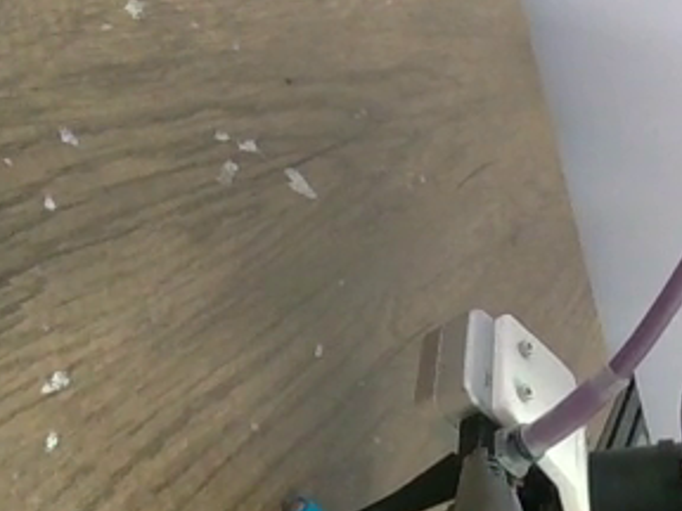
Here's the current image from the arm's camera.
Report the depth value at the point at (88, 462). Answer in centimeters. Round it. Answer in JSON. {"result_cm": 28}
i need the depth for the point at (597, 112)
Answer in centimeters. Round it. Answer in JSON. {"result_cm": 79}
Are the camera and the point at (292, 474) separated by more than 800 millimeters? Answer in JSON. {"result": false}
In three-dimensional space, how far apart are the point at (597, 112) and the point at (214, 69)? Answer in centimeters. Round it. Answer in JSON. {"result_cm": 51}
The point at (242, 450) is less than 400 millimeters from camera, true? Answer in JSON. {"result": true}
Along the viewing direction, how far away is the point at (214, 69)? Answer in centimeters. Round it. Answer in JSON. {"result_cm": 37}
